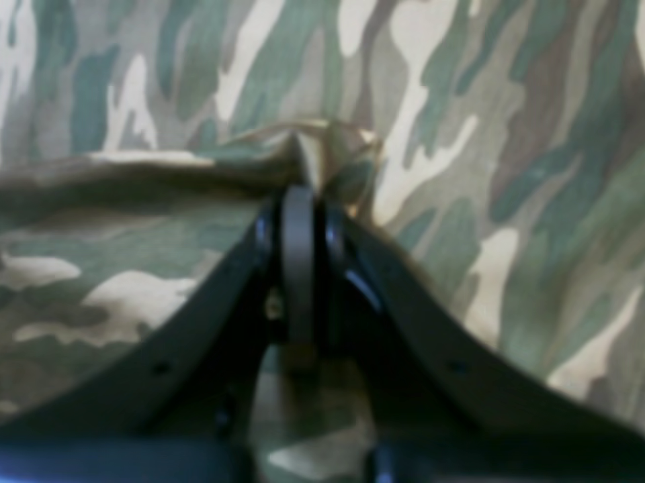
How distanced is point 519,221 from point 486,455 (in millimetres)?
77

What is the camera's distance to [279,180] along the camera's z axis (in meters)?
0.108

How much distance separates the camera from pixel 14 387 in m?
0.151

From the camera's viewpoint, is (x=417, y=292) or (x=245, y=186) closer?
(x=417, y=292)

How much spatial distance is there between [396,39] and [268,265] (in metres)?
0.075

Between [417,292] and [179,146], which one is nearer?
[417,292]

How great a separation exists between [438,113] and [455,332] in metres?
0.065

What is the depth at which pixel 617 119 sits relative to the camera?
3.71 inches

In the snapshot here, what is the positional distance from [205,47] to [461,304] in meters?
0.114

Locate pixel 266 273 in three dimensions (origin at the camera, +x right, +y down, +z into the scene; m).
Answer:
(-0.013, 0.008, 0.088)

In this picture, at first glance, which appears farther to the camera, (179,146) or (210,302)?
(179,146)

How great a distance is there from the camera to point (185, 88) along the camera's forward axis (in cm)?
12.3

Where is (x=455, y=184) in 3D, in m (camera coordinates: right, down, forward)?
(0.038, -0.016, 0.105)

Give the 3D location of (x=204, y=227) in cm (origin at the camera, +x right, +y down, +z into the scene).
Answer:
(-3.8, -0.5, 11.7)

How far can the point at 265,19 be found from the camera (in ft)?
0.378

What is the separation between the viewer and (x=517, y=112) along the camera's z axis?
0.328 feet

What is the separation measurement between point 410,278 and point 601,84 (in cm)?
7.2

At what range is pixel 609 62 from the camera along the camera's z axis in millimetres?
94

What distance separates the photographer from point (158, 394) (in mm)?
52

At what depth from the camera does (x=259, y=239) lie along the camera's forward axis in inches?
3.60

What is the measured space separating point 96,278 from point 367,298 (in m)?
0.107
